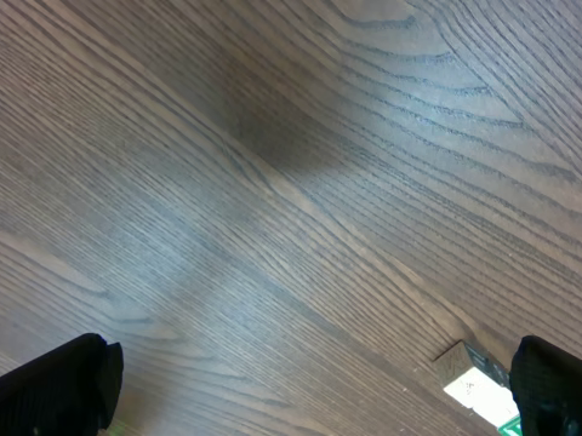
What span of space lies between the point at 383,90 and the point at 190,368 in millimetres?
267

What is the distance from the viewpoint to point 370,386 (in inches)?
12.95

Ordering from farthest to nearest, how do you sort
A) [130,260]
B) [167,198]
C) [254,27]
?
[130,260]
[167,198]
[254,27]

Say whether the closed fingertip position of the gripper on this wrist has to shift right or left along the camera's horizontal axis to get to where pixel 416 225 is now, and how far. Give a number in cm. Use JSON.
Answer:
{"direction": "right", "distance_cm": 8.5}

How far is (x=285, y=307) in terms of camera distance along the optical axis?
0.30m

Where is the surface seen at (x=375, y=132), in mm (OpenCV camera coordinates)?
(53, -54, 247)

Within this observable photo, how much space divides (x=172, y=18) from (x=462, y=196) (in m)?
0.21

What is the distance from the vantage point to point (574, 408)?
2.79 inches

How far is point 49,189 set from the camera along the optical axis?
27.8 cm

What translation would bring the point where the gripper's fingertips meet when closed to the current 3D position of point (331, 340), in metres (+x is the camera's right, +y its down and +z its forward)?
(0.031, 0.064, 0.217)

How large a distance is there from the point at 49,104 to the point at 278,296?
0.20 meters

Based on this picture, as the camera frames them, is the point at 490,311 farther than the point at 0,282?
No

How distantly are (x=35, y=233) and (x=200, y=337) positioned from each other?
0.478 feet

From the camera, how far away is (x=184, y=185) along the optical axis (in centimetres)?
27.0

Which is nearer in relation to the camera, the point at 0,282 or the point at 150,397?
the point at 0,282

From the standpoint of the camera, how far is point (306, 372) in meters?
0.33

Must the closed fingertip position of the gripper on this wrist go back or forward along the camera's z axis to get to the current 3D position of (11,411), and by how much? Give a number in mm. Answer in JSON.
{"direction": "back", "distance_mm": 30}

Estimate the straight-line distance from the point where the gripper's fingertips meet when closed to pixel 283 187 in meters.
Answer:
0.18

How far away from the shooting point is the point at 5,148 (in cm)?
26.9

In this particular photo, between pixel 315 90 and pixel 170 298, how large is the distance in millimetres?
190

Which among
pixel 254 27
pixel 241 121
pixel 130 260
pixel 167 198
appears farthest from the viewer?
pixel 130 260

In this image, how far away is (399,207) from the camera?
0.871 feet

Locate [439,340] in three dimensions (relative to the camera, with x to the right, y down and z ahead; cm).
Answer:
(11.7, 9.7, 30.6)

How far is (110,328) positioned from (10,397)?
0.927ft

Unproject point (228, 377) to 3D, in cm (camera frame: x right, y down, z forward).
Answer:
(-5.3, 13.6, 33.5)

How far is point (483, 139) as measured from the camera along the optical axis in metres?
0.24
